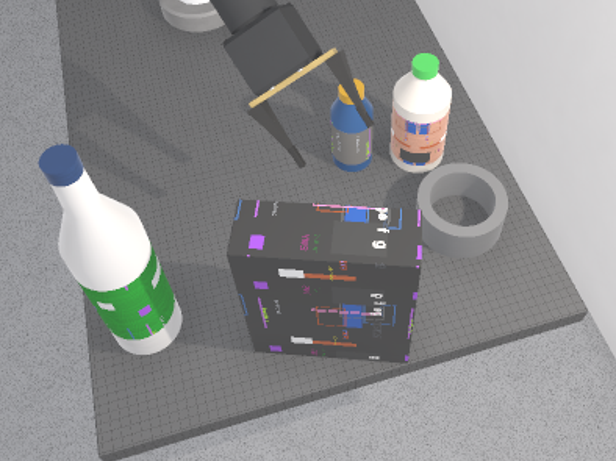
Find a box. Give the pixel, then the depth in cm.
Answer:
[327,278], 63.6 cm

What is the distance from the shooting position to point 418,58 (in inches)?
31.34

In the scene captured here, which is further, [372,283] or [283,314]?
[283,314]

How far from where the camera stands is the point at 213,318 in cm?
82.2

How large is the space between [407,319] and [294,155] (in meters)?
0.20

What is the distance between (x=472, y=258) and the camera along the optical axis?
0.84 m

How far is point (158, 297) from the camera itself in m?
0.74

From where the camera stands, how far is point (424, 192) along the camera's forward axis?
83.7cm

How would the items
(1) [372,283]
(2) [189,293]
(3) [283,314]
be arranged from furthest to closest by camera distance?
(2) [189,293] → (3) [283,314] → (1) [372,283]

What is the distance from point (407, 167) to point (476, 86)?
97.7 cm

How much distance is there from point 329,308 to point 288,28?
26.5cm

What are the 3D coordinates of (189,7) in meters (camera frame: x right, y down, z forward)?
(-0.176, -0.333, 1.054)

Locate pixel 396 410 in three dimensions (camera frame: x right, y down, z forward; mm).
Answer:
(175, 351, 1438)

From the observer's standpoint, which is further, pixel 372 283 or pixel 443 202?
pixel 443 202

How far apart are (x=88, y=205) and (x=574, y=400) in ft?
3.73

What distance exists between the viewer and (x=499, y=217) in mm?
812

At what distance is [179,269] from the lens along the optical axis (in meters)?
0.86

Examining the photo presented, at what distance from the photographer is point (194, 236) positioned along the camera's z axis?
2.889ft

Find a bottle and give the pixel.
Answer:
[350,132]
